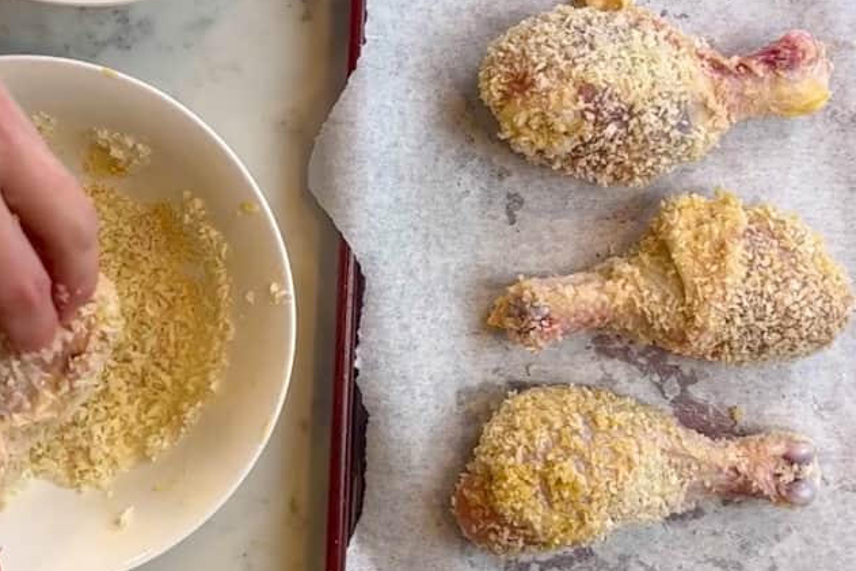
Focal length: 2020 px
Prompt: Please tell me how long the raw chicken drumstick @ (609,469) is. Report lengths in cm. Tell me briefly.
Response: 12.7cm or so.

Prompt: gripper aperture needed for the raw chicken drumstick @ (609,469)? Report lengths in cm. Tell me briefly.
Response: Roughly 5.1cm.

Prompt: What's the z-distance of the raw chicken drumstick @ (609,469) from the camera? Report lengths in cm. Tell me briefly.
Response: Close to 71.7cm.

